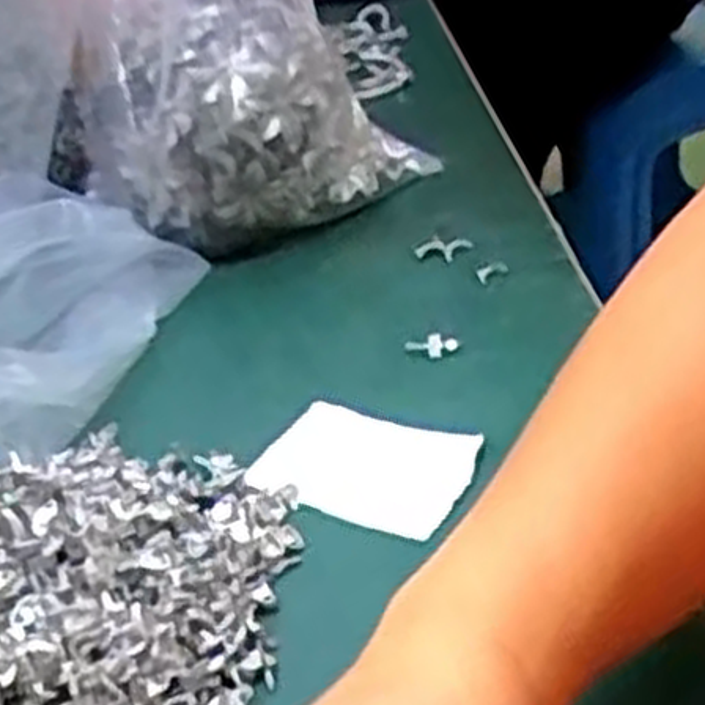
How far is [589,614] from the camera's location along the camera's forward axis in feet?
0.955

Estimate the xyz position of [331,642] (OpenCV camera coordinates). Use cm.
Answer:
(-0.6, 9.0, 39.5)

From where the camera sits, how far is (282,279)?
572mm

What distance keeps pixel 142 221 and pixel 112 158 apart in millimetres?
36

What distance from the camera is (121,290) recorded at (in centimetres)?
56.3

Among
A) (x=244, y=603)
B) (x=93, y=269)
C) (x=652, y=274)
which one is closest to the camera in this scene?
(x=652, y=274)

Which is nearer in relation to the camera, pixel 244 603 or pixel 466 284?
pixel 244 603

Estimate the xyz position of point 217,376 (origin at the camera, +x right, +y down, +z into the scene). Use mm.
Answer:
(-54, 10, 509)

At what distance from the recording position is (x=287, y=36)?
0.578 metres

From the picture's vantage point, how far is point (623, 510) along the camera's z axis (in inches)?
11.80

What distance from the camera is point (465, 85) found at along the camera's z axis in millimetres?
744

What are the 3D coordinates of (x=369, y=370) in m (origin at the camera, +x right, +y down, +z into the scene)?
(0.007, 0.007, 0.511)

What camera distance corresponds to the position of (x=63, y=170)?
0.645m

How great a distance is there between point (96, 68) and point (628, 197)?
0.878 m

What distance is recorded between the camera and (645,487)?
0.993ft

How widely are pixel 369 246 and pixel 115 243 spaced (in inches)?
4.70

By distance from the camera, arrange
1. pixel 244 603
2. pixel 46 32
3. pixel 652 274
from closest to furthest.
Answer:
1. pixel 652 274
2. pixel 244 603
3. pixel 46 32

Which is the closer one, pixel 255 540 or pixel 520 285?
pixel 255 540

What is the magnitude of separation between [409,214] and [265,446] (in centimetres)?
18.8

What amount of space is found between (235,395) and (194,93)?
0.142m

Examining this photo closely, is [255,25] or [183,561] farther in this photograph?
[255,25]

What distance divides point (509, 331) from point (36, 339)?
7.96 inches

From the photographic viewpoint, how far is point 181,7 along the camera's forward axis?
564 millimetres
